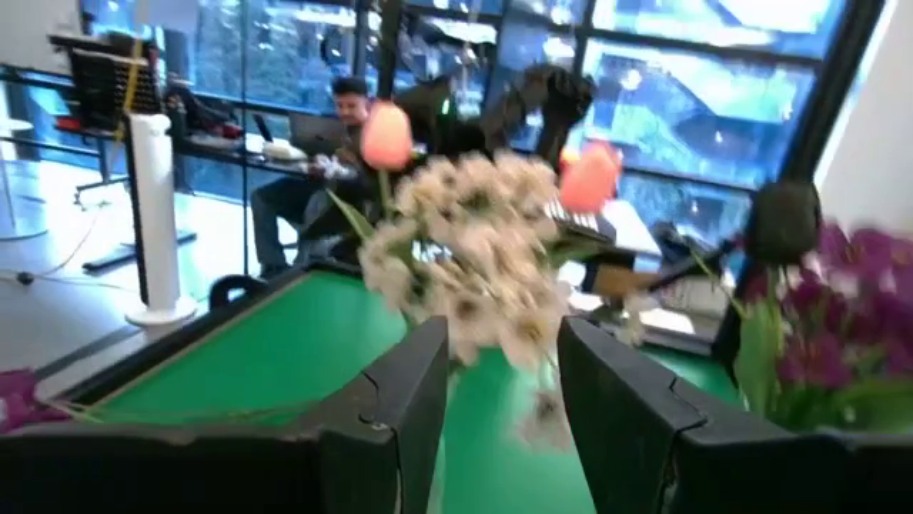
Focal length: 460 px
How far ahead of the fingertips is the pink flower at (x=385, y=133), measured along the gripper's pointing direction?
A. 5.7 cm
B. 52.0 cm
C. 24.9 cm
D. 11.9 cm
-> C. 24.9 cm
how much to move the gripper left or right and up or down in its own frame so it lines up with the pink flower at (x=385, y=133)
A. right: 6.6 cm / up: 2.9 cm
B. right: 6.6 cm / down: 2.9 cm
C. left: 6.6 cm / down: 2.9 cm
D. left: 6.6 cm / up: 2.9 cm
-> D. left: 6.6 cm / up: 2.9 cm
